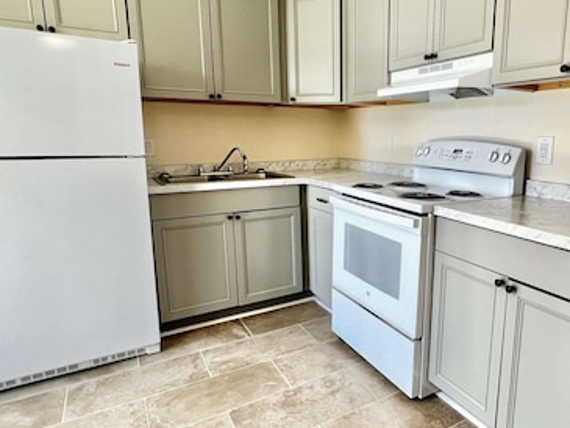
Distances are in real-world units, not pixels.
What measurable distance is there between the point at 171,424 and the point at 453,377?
1205mm

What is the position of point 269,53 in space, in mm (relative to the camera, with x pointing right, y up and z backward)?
(-72, 1103, -2901)

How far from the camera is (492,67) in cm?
158

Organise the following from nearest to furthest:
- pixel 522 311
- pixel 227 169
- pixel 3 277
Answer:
pixel 522 311, pixel 3 277, pixel 227 169

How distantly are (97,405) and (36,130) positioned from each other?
4.12 feet

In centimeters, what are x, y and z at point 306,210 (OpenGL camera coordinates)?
(18, 3, -290)

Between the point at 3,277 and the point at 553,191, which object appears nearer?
the point at 553,191

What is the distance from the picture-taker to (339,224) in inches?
89.8

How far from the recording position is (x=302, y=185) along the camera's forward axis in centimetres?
289

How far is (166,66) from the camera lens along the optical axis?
267 centimetres

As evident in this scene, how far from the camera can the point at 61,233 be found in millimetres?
2210

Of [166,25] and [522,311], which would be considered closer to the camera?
[522,311]

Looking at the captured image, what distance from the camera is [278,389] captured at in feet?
6.70

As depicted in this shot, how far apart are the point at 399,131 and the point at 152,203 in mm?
1608

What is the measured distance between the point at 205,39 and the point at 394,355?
2.18 metres

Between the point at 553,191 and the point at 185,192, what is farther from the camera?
the point at 185,192

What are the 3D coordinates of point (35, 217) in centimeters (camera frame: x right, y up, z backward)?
(-109, -1, -216)

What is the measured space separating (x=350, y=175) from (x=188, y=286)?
128 centimetres

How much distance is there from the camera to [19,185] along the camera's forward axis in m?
2.11

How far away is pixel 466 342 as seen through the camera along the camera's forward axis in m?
1.54

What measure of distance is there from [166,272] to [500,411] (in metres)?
1.95

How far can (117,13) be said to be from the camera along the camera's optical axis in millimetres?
2547

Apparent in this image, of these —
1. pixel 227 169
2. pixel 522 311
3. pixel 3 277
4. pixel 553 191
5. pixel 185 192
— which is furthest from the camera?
pixel 227 169
